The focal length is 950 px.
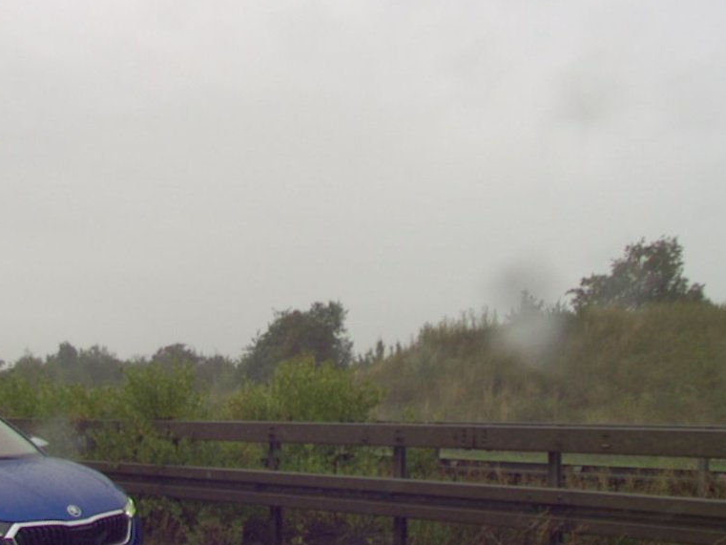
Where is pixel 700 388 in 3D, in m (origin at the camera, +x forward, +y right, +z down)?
(32.18, 10.74, 3.74)

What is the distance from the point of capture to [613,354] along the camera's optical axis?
36.3 m

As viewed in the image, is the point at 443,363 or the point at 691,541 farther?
the point at 443,363

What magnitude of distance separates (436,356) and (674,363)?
8668 mm

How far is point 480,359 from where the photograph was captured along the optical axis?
130ft

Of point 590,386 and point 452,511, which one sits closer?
point 452,511

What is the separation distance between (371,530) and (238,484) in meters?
1.41

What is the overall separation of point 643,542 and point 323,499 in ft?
8.03

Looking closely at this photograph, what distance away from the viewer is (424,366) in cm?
3855

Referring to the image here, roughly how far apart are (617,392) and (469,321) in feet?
35.5

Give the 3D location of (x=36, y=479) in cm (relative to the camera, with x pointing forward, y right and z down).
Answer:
(610, -219, 134)

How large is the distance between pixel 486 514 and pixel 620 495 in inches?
58.5

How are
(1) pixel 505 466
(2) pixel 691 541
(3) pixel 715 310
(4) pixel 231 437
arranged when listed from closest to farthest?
(2) pixel 691 541, (4) pixel 231 437, (1) pixel 505 466, (3) pixel 715 310

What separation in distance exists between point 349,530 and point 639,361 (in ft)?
94.5

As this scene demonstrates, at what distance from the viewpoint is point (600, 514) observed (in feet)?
21.6

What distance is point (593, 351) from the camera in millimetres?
37312

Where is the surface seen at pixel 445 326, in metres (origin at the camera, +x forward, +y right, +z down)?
(44.06, 3.63, 2.45)

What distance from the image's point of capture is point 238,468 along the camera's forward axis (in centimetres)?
917

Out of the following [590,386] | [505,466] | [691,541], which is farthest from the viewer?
[590,386]

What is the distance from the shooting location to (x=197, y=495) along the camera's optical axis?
8.57m

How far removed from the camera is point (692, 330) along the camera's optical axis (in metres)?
36.9

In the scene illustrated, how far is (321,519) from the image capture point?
9.02 m

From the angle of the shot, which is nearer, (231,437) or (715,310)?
(231,437)
